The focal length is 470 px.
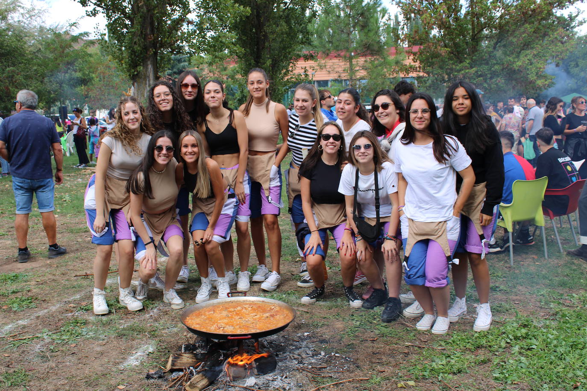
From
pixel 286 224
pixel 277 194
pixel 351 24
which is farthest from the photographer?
pixel 351 24

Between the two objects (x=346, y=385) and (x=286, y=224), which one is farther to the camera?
(x=286, y=224)

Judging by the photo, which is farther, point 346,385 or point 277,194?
point 277,194

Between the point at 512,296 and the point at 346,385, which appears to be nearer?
the point at 346,385

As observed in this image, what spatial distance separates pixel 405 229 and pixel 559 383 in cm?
149

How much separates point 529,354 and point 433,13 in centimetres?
1973

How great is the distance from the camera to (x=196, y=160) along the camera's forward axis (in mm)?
4391

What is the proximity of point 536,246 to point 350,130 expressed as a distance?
10.8 ft

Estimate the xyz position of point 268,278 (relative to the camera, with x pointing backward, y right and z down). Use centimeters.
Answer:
(-495, -27, 87)

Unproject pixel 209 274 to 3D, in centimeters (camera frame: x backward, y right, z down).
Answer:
(-502, -89, 84)

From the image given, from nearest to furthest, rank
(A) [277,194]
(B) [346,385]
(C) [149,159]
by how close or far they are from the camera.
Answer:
1. (B) [346,385]
2. (C) [149,159]
3. (A) [277,194]

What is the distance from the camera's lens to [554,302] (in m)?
4.32

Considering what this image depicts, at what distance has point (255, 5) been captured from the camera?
58.3 ft

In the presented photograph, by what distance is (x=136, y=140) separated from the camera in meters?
4.32

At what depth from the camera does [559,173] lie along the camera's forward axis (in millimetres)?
5871

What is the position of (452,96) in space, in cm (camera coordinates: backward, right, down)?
(-366, 123, -77)

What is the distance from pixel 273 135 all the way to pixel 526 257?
11.3ft

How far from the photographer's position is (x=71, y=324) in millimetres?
4098

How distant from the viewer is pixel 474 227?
375cm

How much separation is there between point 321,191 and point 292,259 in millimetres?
1849

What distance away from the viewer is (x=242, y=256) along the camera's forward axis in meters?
4.99

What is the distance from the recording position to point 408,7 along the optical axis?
69.2 feet

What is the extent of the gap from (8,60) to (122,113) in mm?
16382
